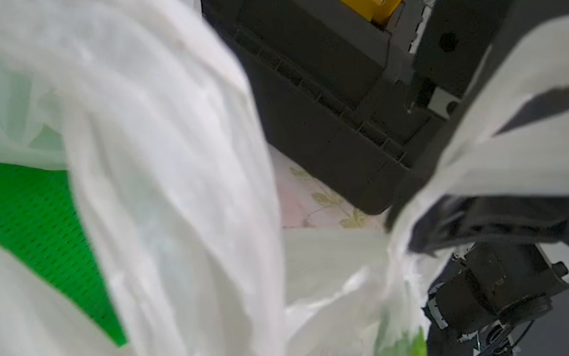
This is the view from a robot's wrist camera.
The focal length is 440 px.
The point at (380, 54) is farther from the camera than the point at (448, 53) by 343 mm.
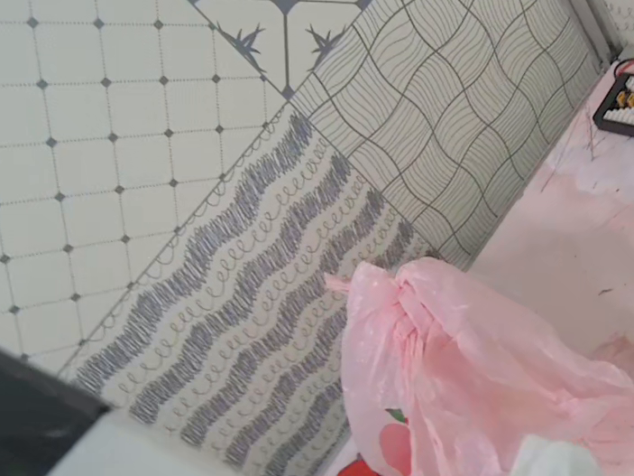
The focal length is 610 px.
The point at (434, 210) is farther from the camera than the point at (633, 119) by 120 mm.
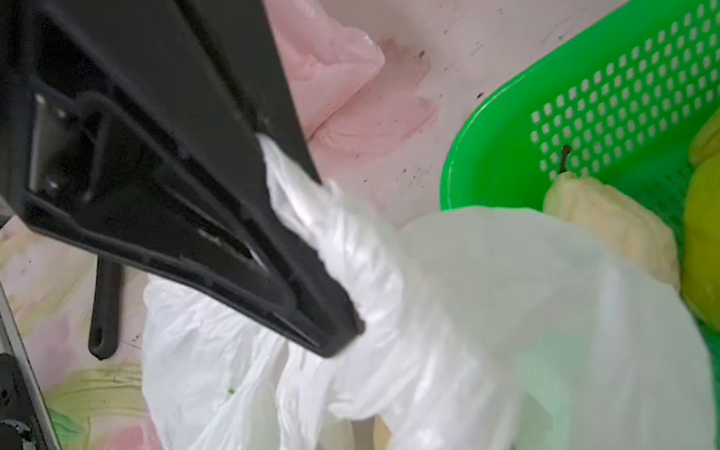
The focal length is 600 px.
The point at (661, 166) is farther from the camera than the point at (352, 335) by 272 mm.
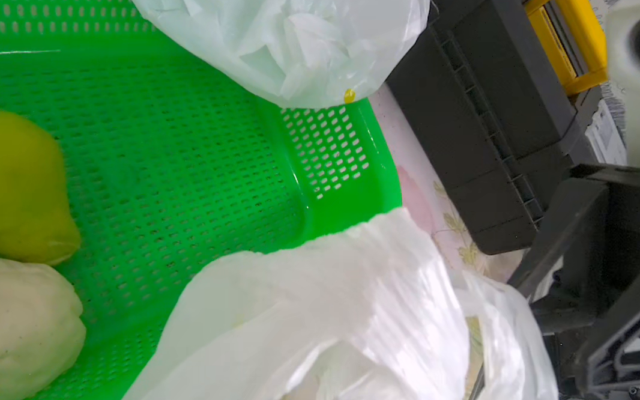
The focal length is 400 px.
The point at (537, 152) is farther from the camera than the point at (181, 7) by 172 mm.
